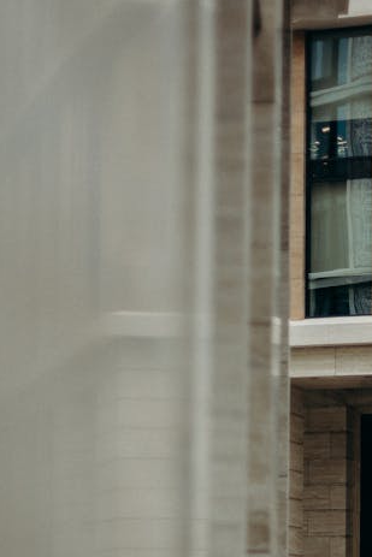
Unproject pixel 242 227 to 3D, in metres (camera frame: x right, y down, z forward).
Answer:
(0.16, -0.14, 4.60)

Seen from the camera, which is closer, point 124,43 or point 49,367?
point 49,367

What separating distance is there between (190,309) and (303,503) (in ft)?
110

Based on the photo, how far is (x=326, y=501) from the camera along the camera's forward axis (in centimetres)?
3560

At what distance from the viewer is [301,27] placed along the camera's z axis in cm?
3497

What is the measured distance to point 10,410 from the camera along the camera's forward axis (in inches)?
37.4

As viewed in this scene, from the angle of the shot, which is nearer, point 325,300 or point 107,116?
point 107,116

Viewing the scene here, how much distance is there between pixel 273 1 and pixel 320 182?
2750 cm

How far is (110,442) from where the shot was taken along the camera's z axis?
149cm

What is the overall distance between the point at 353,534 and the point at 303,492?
1.51 metres

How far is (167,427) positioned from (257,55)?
5046 millimetres

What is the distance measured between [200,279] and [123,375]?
126cm

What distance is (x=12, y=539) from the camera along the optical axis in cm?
95

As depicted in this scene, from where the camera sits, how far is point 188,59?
2484mm

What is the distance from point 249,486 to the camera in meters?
6.57

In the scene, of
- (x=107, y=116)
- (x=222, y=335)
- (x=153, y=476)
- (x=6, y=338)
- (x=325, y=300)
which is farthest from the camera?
(x=325, y=300)

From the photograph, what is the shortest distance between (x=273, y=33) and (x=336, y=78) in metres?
28.0

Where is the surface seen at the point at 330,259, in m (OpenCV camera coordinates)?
(3.01, -0.40, 33.65)

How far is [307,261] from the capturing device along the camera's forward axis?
111ft

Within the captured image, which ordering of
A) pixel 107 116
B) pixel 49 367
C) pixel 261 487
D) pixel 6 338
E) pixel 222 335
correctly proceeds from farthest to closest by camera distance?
pixel 261 487
pixel 222 335
pixel 107 116
pixel 49 367
pixel 6 338

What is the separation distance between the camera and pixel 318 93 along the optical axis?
115 ft

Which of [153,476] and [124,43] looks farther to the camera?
[153,476]

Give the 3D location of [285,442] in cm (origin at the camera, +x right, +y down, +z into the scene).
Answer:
(61, 100, 982)
